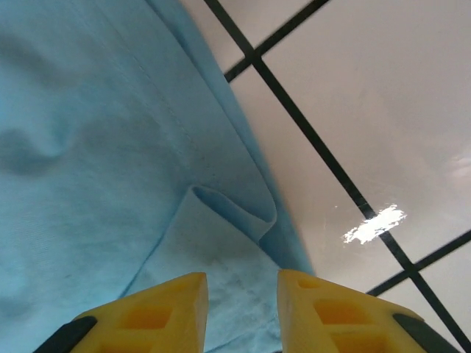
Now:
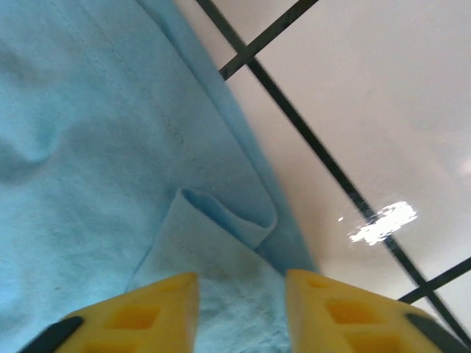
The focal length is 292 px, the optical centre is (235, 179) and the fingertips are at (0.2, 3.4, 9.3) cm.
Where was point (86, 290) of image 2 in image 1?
[95, 279]
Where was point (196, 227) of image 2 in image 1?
[204, 220]
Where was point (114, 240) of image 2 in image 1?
[124, 232]
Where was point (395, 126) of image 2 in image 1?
[387, 127]
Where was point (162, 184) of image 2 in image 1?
[171, 180]
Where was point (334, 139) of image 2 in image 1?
[332, 138]
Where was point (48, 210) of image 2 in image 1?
[61, 202]
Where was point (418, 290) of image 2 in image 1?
[404, 272]
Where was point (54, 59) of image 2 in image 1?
[75, 61]
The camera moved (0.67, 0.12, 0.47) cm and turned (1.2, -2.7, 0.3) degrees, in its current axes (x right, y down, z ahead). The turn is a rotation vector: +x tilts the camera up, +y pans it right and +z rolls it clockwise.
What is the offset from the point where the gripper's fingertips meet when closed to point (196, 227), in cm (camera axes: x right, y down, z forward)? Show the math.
In image 1: (204, 220)
Lens distortion: small
Without the rotation = (204, 220) rotated by (-1.2, 2.7, -0.3) degrees = (218, 226)
Parallax in x = 218 - 196 = 22 px
Pixels from centre = 218 - 235 = -17 px
Depth = (focal length * move right - pixels from centre * move ahead) / parallax = (292 * 0.67 - (-17) * 0.47) / 22 = (195.64 - (-7.99)) / 22 = 203.63 / 22 = 9.3 cm
Right of the camera = (x - centre x) * depth / focal length = (196 - 235) * 9.3 / 292 = -1.2 cm
Down from the camera = (y - centre y) * depth / focal length = (227 - 179) * 9.3 / 292 = 1.5 cm
Offset = (right, down, depth) - fingertips = (-1.2, 1.5, 9.3) - (0.2, 3.4, 9.3) = (-1.4, -1.9, 0.0) cm
Would closing now pinch that exact spot? maybe
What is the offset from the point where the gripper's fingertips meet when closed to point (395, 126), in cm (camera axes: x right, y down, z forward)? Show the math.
In image 1: (387, 127)
Lens distortion: small
Without the rotation = (387, 127) rotated by (-1.2, 2.7, -0.3) degrees = (404, 131)
Parallax in x = 404 - 395 = 9 px, too small to triangulate
Depth by eye ≈ 9.2 cm
Right of the camera = (x - centre x) * depth / focal length = (395 - 235) * 9.2 / 292 = 5.0 cm
Down from the camera = (y - centre y) * depth / focal length = (126 - 179) * 9.2 / 292 = -1.7 cm
Offset = (right, down, depth) - fingertips = (5.0, -1.7, 9.2) - (0.2, 3.4, 9.3) = (4.8, -5.1, -0.1) cm
Would closing now pinch that exact spot? no
